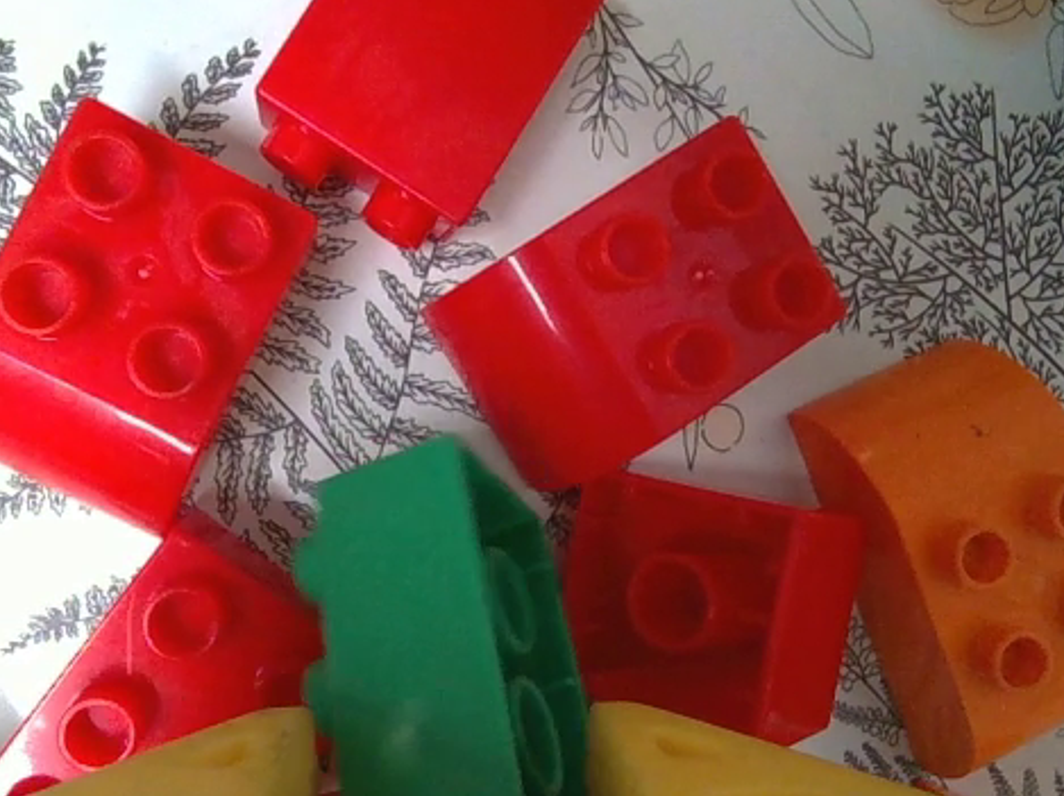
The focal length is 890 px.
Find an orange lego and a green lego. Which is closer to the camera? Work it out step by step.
Orange lego: pixel (1003, 608), depth ≈ 12.5 cm
Green lego: pixel (448, 699), depth ≈ 8.5 cm
Comparison: 8.5 < 12.5
Answer: green lego
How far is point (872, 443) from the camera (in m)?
0.126
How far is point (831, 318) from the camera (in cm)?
11.7
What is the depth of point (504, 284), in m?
0.118
